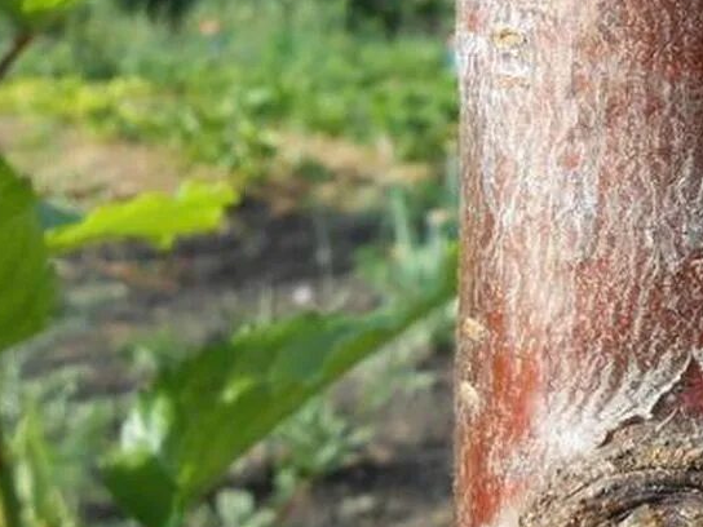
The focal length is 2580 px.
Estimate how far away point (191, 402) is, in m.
0.488
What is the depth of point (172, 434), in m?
0.484
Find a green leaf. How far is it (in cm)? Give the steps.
Pixel: (239, 402)
Edges: (109, 488), (452, 260)
Size in the image = sqrt((452 - 109)^2 + (488 - 260)^2) = 412 px
Real size: about 7.6 cm
Depth = focal length * real size / size in the image = 2580 * 7.6 / 412 = 47.6 cm
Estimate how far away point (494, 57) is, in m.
0.311
